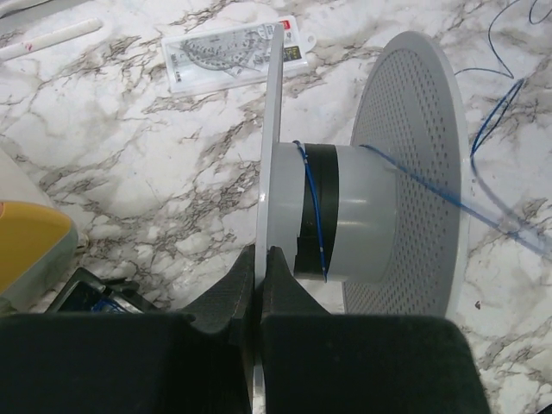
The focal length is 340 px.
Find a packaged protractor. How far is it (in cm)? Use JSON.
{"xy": [227, 58], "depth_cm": 42.7}
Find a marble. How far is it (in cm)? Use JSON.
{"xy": [152, 168], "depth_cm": 40.2}
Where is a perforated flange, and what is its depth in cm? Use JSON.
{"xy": [410, 118], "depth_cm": 14.3}
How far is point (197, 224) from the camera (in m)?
0.397
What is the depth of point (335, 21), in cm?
45.0
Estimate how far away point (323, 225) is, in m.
0.165
